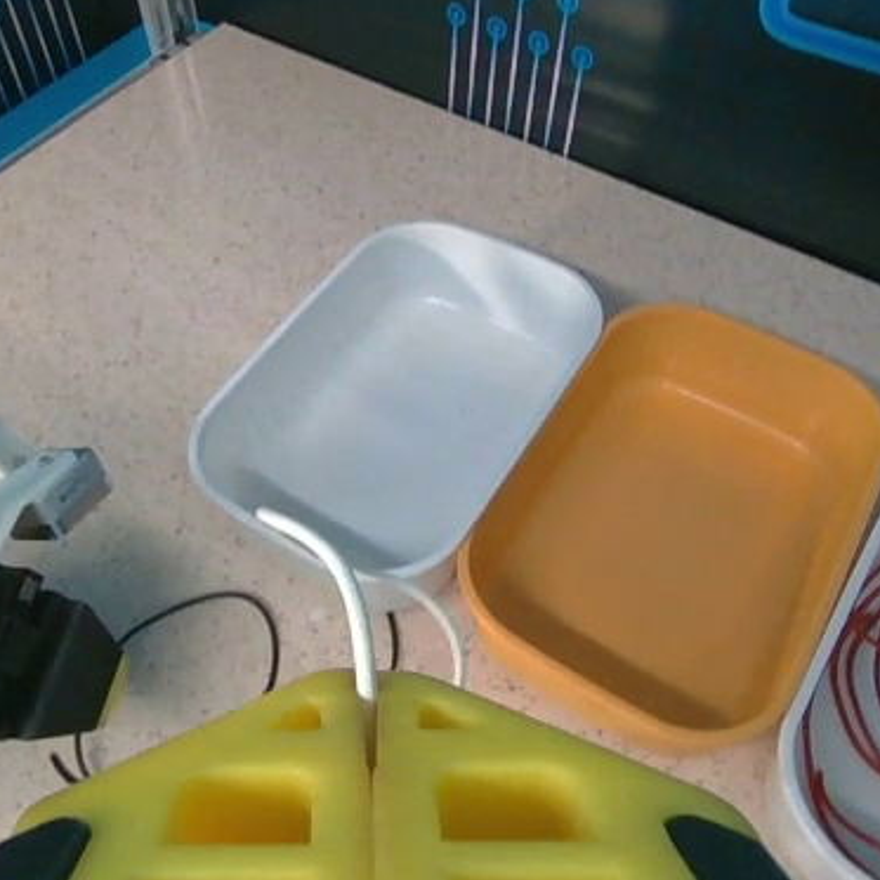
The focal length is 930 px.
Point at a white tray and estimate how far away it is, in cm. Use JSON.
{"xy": [373, 423], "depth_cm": 57.5}
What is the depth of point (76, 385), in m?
0.61
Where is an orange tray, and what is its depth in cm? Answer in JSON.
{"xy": [657, 560], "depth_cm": 50.8}
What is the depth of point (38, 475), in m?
0.40
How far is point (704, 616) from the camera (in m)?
0.49
